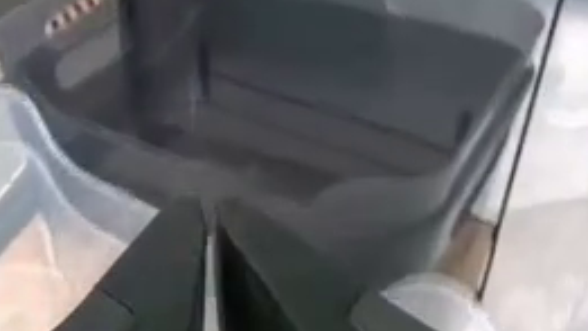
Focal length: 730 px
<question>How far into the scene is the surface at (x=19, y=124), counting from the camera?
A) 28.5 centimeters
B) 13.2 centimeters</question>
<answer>A</answer>
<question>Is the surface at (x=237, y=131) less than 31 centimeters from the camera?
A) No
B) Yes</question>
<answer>A</answer>
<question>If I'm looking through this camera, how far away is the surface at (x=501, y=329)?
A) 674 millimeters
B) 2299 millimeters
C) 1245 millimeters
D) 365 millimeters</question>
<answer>D</answer>
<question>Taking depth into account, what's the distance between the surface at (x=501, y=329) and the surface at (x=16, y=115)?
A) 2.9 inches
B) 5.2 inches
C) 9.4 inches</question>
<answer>C</answer>
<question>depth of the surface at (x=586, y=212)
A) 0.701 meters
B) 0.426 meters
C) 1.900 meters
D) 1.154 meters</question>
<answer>B</answer>
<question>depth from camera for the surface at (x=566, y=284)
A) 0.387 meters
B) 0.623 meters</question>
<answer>A</answer>
